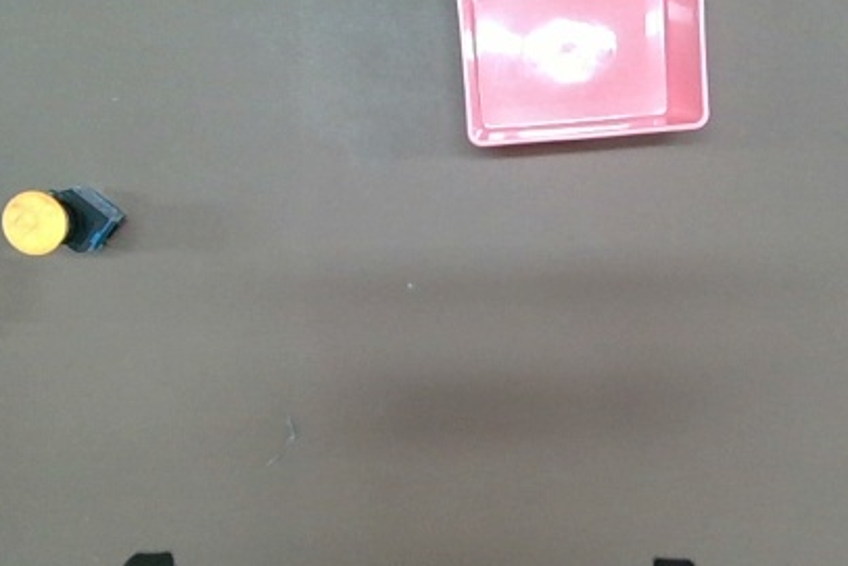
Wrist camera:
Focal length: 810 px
Width across the yellow cap, please. Answer in m.
=> Approximately 0.038 m
What's the depth of the pink box in this frame, in m?
=> Approximately 0.542 m
